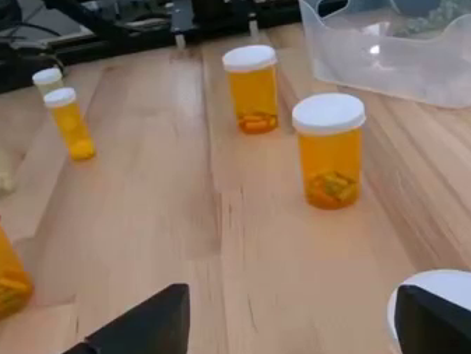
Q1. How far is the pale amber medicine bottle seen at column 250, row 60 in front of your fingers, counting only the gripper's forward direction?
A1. Around 11.9in.

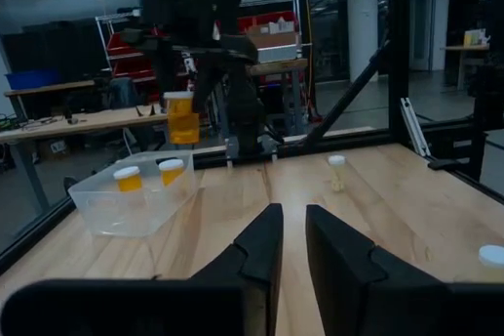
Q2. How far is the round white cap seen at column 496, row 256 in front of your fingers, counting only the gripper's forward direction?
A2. Around 5.1in.

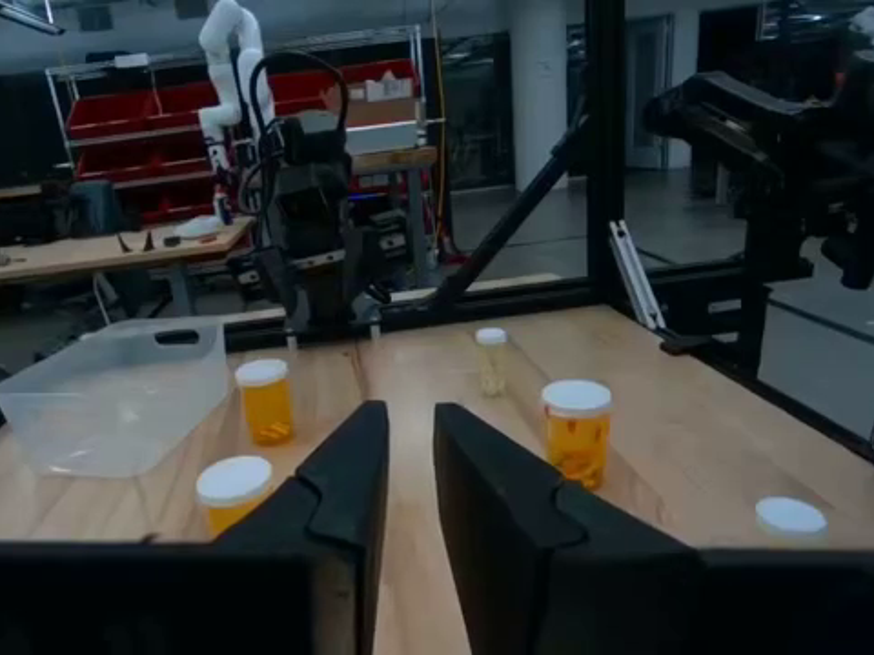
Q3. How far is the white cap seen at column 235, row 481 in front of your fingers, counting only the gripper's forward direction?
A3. Around 7.9in.

